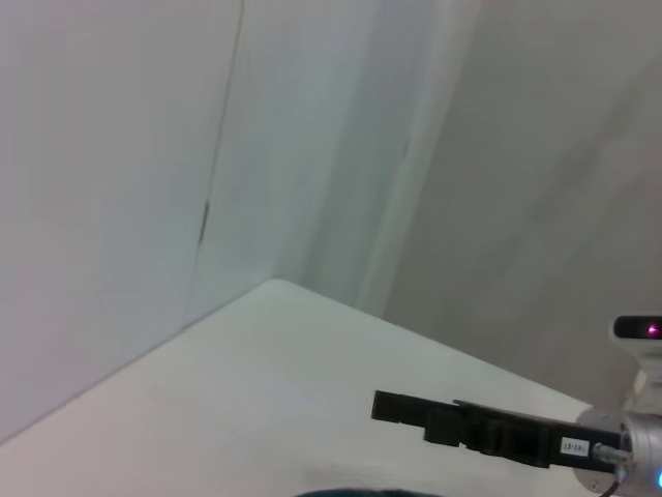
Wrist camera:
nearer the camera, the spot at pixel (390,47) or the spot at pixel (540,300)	The spot at pixel (390,47)
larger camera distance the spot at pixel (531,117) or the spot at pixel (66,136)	The spot at pixel (531,117)
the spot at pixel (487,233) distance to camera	1.63 meters
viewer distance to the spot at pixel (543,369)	1.67 meters
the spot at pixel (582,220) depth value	1.57 meters
